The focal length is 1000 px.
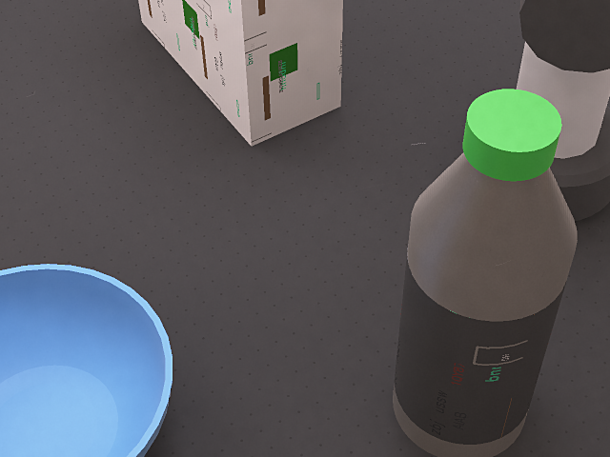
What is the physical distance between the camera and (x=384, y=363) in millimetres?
467

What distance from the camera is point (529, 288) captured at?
34.5cm

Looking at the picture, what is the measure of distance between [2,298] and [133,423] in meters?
0.085

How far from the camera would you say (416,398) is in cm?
41.5

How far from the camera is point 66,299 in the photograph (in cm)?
45.8

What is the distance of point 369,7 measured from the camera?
0.648 meters

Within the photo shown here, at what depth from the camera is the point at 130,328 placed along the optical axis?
449 millimetres

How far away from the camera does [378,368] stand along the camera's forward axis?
0.465m

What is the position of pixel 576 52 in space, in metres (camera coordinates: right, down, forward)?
(0.119, -0.077, 0.445)

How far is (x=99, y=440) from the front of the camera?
1.433 ft

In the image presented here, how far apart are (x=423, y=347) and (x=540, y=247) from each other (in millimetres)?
70

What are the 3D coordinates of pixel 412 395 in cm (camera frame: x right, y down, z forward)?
(4.4, 6.9, 41.7)

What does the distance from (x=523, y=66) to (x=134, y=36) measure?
0.260 meters

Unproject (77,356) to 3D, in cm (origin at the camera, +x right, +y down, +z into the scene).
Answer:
(-10.5, 5.9, 46.2)

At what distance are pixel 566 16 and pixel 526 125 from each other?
0.130 m

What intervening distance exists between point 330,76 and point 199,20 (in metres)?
0.078

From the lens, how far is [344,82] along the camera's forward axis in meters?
0.599
